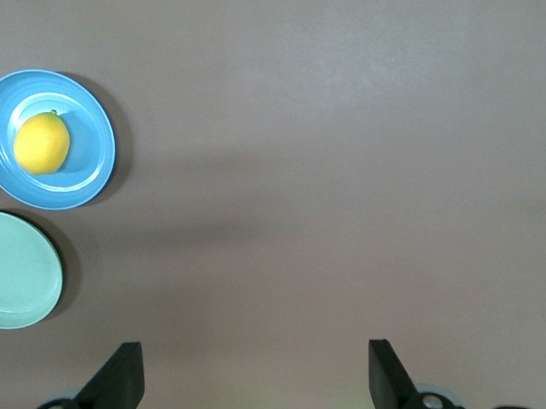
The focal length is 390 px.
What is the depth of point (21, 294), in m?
0.602
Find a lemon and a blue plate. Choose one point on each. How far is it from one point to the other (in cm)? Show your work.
Lemon: pixel (42, 144), depth: about 49.8 cm
Blue plate: pixel (86, 171), depth: about 56.4 cm
Offset across the image: about 3.9 cm
Depth offset = 56.4 - 49.8 = 6.6 cm
Straight-line distance = sqrt(offset across the image^2 + depth offset^2) = sqrt(3.9^2 + 6.6^2) = 7.7 cm
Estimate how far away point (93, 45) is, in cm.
53.6
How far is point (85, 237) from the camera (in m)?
0.601
